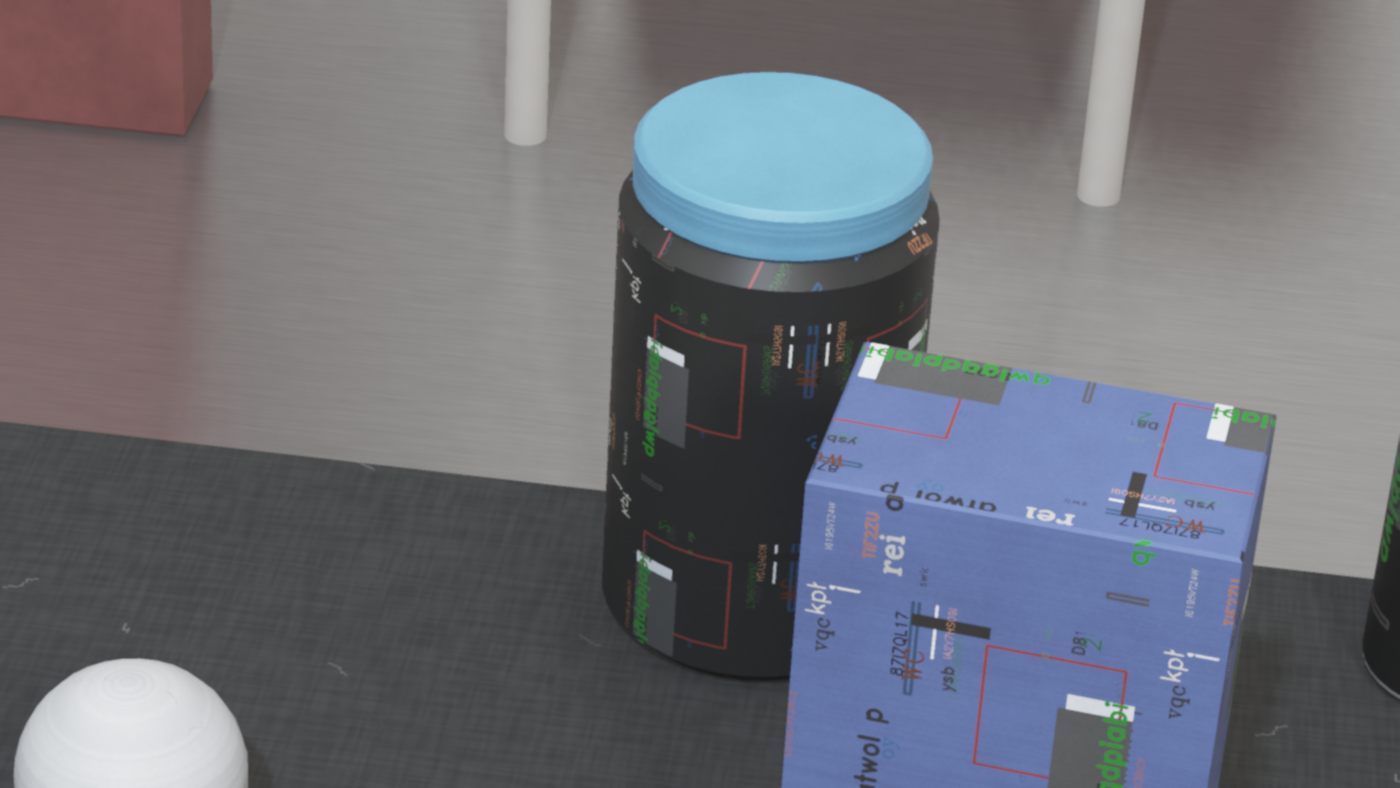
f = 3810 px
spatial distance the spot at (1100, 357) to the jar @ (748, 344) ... 54.7 inches.
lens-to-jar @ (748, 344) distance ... 37.7 inches.
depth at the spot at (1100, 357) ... 91.6 inches.
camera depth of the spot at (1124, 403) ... 33.0 inches.
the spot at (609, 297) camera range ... 92.8 inches.
